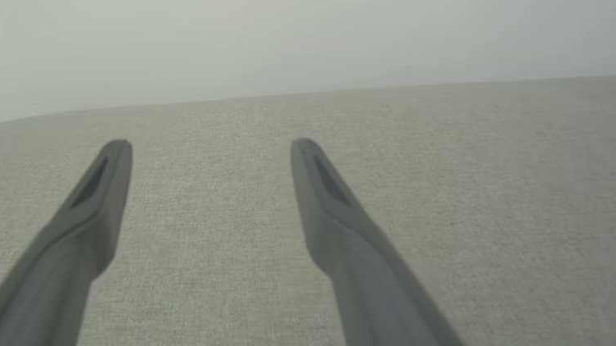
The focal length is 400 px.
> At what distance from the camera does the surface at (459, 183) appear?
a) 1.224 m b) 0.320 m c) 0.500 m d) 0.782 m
b
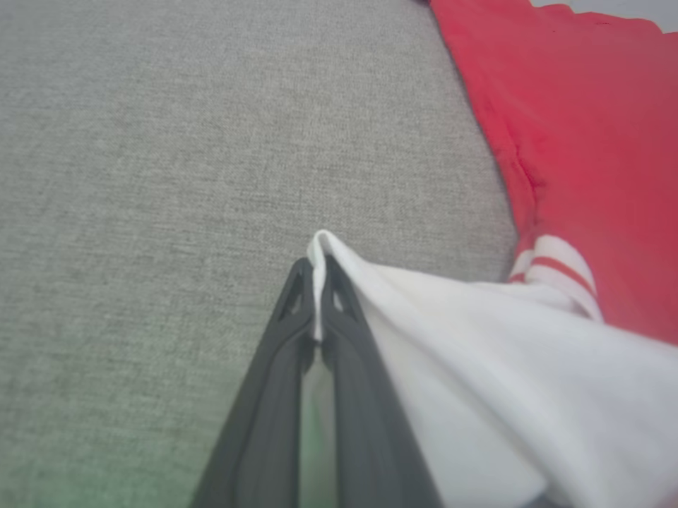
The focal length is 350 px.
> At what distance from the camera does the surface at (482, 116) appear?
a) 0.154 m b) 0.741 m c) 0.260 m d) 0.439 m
a
